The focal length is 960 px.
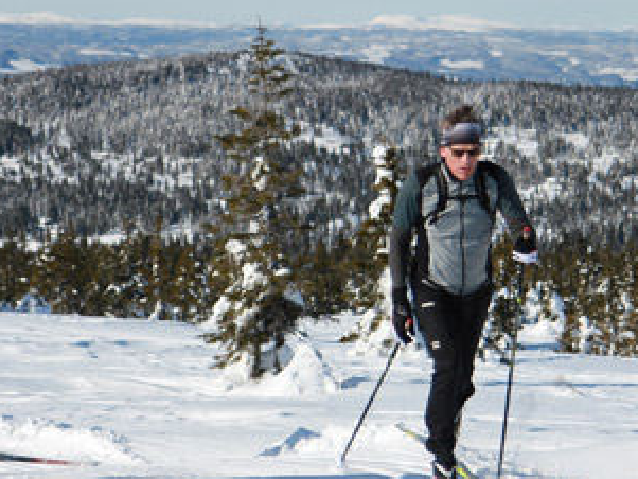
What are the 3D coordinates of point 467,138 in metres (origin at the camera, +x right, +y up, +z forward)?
(0.87, 0.59, 5.56)

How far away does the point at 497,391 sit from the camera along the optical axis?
18736 mm

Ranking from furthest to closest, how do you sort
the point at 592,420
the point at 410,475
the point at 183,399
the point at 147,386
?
1. the point at 147,386
2. the point at 183,399
3. the point at 592,420
4. the point at 410,475

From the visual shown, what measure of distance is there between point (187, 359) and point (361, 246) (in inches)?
237

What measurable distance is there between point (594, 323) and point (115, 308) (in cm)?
3437

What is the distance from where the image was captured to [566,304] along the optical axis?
7498 centimetres

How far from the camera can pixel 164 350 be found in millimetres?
29558

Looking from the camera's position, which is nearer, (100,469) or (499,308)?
(100,469)

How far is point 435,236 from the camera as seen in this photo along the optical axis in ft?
18.7

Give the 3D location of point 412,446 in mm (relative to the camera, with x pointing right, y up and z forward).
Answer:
(816, -1793, 8365)

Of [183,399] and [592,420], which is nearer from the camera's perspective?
[592,420]

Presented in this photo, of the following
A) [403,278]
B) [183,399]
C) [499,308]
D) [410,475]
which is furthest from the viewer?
[499,308]

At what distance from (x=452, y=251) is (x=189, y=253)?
64.8 m

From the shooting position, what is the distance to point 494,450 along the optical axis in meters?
8.70

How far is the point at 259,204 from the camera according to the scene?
22098mm

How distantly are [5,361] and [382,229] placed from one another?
10.7 meters

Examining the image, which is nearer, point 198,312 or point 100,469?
point 100,469

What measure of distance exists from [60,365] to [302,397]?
22.9ft

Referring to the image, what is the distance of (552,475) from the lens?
7034 mm

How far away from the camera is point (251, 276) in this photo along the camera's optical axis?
22.1m

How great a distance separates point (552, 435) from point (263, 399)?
7524mm

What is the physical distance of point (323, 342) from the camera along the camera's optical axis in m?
35.7

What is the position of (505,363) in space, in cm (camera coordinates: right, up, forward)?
(540, -358, 2760)
